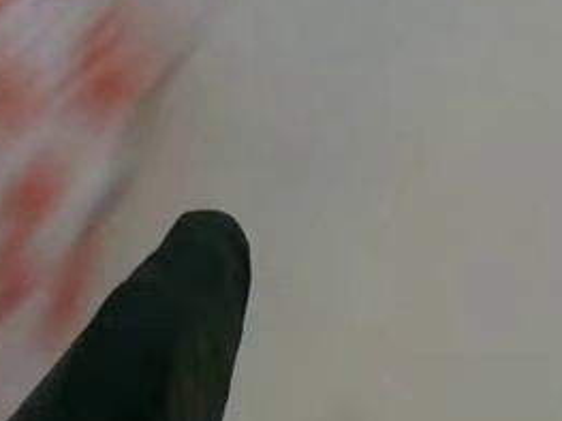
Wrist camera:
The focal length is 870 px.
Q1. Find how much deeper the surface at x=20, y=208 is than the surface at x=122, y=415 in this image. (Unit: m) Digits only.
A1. 0.258

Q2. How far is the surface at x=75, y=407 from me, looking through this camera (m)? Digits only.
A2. 0.073

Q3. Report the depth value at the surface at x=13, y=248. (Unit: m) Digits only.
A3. 0.328

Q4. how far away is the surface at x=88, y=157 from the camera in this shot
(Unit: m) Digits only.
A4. 0.362

